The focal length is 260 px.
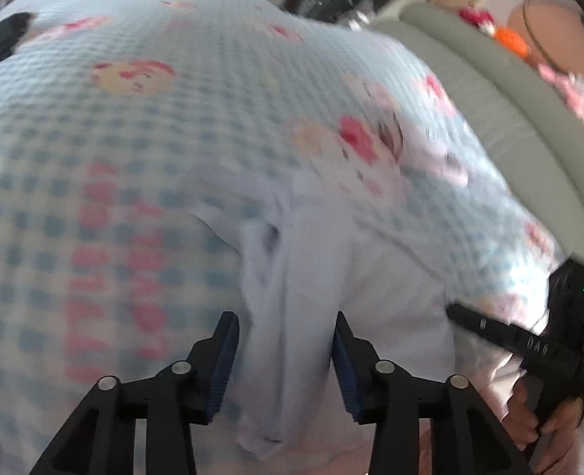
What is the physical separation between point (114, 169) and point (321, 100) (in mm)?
356

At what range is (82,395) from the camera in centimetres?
7.9

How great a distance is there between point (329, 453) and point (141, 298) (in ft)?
0.515

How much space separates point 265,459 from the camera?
108 mm

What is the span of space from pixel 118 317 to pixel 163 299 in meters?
0.029

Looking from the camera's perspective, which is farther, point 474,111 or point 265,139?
point 474,111

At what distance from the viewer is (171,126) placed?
20.8 cm

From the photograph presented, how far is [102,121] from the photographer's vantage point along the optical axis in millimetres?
173

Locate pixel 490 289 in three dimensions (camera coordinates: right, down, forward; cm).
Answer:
(30.2, 7.2, 29.9)

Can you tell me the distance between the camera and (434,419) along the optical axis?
60mm

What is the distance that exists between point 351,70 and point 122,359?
74.1 centimetres

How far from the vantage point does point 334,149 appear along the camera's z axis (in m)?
0.319

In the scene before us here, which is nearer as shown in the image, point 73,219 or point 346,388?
point 346,388

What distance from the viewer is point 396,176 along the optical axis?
357 millimetres

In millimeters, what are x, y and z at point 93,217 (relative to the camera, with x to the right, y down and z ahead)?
(-128, -15, 131)

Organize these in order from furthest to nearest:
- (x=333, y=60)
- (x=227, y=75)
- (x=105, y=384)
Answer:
(x=333, y=60), (x=227, y=75), (x=105, y=384)

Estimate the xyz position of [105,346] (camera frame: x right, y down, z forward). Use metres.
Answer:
(-0.098, 0.056, 0.100)

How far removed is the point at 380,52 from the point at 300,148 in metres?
0.740

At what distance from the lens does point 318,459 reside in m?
0.121

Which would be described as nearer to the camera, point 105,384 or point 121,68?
point 105,384

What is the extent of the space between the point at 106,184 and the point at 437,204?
437mm

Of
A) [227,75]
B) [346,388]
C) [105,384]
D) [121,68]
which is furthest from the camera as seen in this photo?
[227,75]

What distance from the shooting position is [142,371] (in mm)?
104
